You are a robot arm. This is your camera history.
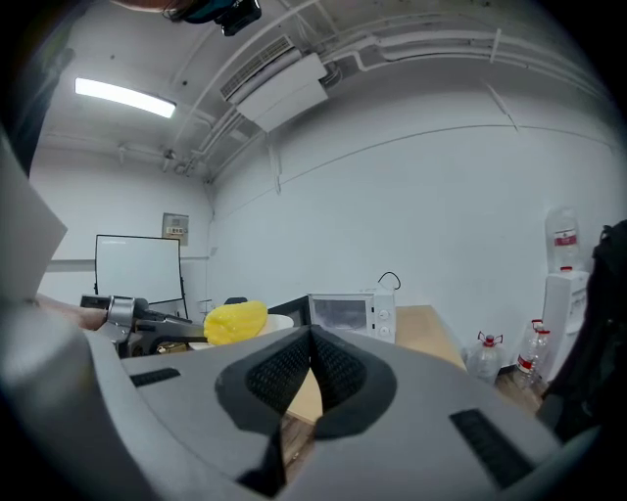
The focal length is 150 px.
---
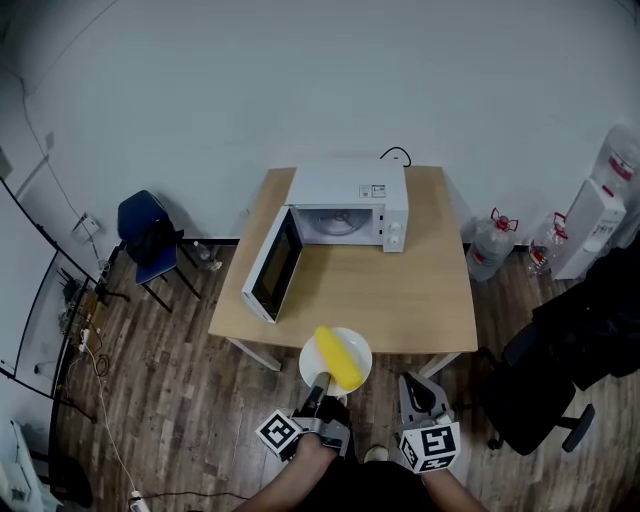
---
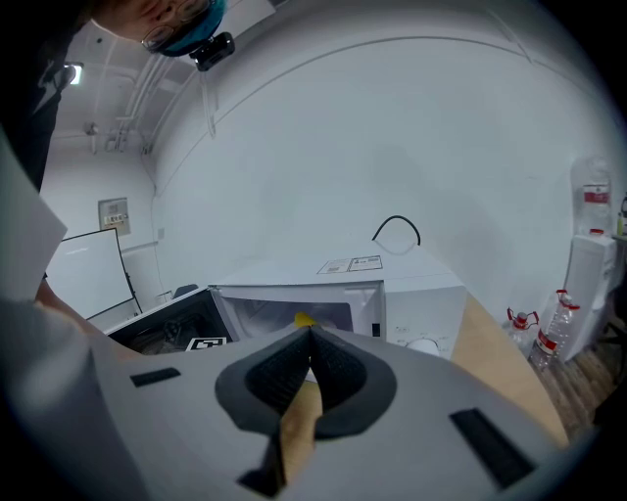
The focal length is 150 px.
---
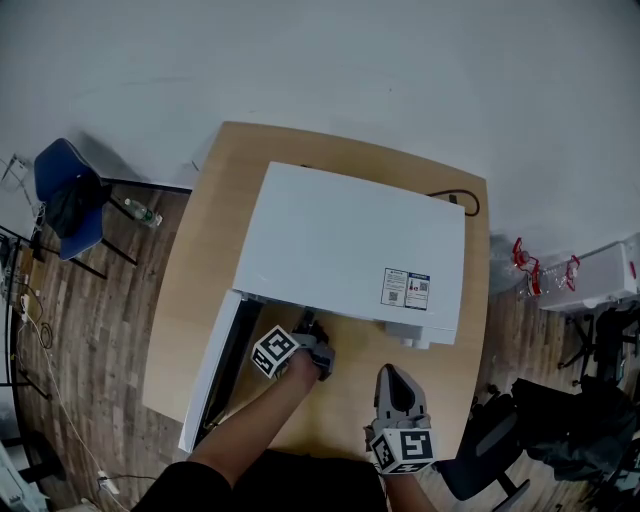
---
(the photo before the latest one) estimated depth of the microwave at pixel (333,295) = 17 cm.
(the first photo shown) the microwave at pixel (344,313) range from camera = 64 cm.
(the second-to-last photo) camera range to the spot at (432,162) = 47 cm.
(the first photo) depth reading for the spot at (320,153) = 131 cm.
